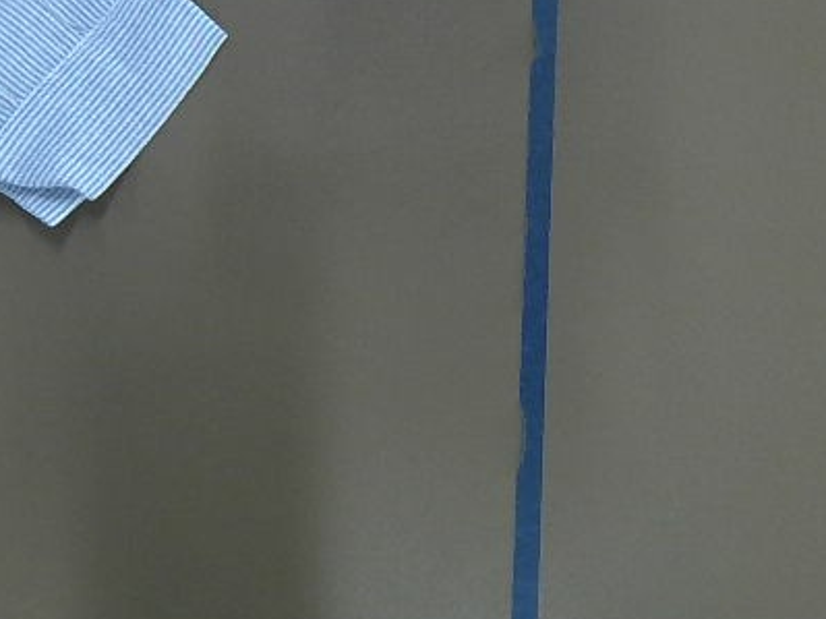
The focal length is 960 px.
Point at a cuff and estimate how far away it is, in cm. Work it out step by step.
Pixel: (108, 98)
Edges: (17, 202), (189, 0)
Apparent size = sqrt((189 - 17)^2 + (202 - 0)^2) = 265 px
True size: about 10.3 cm
Depth = focal length * true size / apparent size = 960 * 10.3 / 265 = 37.3 cm
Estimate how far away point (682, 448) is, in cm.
36.7
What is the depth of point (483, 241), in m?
0.371
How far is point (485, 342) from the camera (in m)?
0.370
